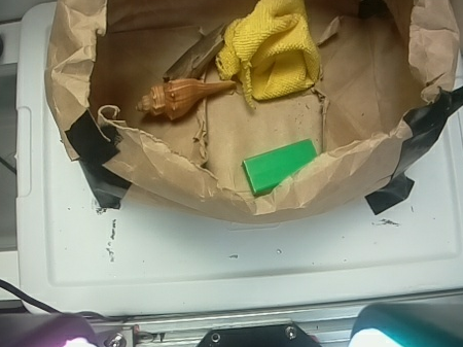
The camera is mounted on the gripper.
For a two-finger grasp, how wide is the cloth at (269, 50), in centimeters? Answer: 8.0 cm
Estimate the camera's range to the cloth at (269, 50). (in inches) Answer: 10.4 in
